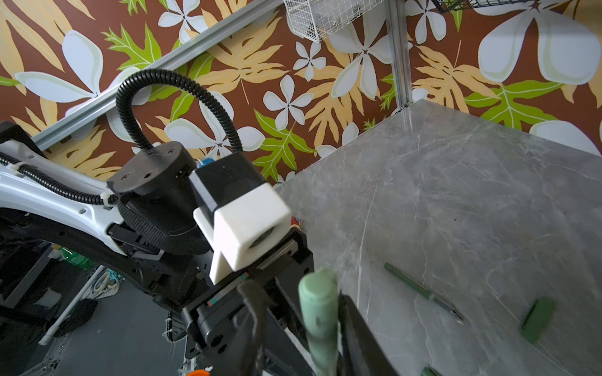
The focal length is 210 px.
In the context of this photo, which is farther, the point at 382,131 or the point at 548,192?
the point at 382,131

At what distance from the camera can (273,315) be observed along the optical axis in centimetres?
7.8

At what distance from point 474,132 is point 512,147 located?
84 mm

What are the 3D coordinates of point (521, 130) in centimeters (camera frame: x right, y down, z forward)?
(47.4, -11.7, 45.7)

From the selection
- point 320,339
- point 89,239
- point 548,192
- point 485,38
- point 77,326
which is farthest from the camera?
point 77,326

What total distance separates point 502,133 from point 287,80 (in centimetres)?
52.9

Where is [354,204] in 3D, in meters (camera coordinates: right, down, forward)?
(0.130, 0.037, 0.512)

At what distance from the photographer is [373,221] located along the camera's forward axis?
46.0 cm

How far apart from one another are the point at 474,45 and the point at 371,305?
0.551m

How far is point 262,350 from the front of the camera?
0.065m

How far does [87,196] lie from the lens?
0.769 feet

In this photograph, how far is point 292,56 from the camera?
573mm

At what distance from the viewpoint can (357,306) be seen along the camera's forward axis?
364 mm

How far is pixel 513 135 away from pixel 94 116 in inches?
36.02

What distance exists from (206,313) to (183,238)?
6.8 cm

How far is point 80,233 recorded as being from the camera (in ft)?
1.063

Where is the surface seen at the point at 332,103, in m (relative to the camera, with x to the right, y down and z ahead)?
(0.100, -0.253, 0.677)

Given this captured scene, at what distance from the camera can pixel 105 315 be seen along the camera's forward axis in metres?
0.624

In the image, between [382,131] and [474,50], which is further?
[382,131]

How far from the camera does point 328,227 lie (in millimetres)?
499

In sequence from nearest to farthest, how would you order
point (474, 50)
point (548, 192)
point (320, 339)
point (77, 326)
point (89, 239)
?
point (320, 339) < point (89, 239) < point (548, 192) < point (474, 50) < point (77, 326)

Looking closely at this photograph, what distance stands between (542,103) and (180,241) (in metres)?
0.630

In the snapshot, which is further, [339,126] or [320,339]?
[339,126]
